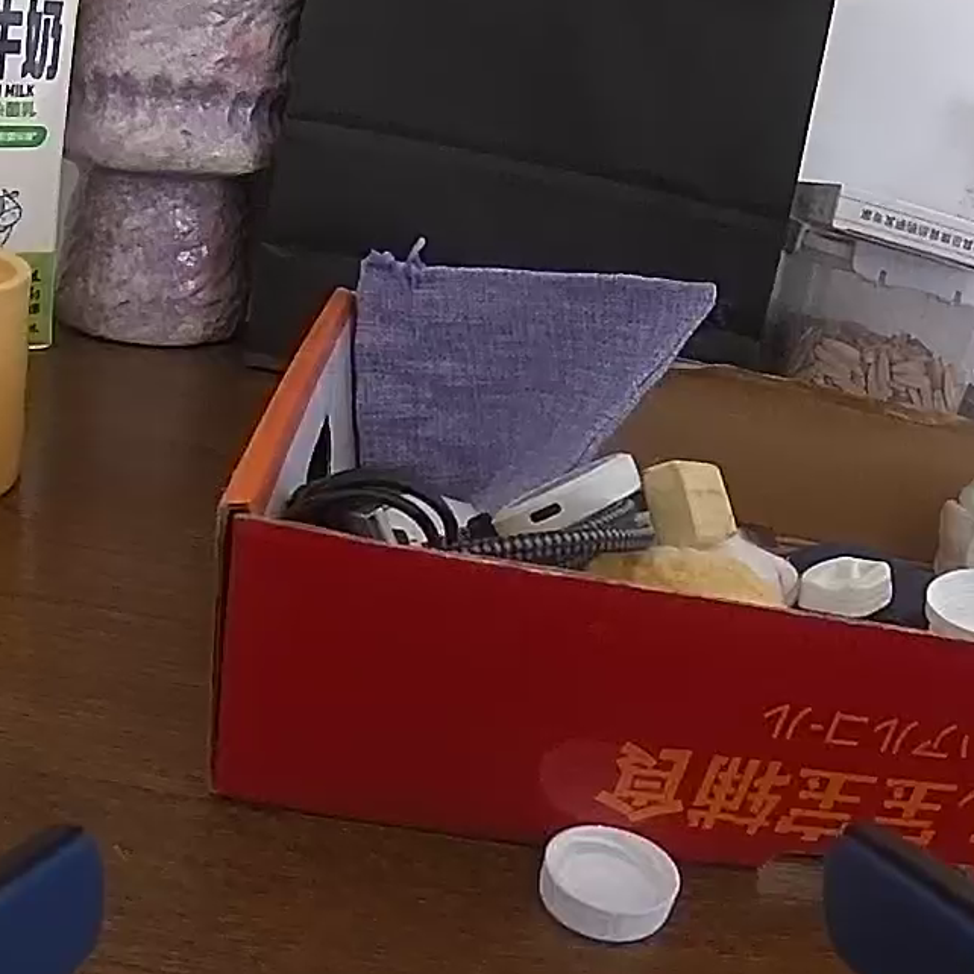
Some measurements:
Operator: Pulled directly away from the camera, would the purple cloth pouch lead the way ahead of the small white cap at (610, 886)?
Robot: Yes.
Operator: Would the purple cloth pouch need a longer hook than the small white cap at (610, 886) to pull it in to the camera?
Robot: Yes.
